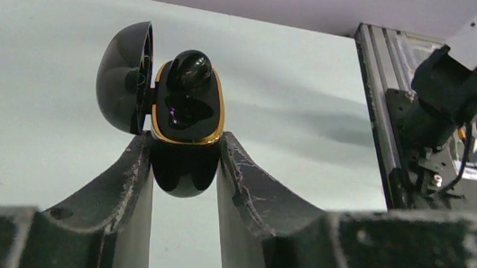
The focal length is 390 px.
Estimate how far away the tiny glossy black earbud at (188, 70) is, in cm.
12.1
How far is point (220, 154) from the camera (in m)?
0.119
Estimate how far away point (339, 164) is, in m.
0.528
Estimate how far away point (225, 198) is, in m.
0.105
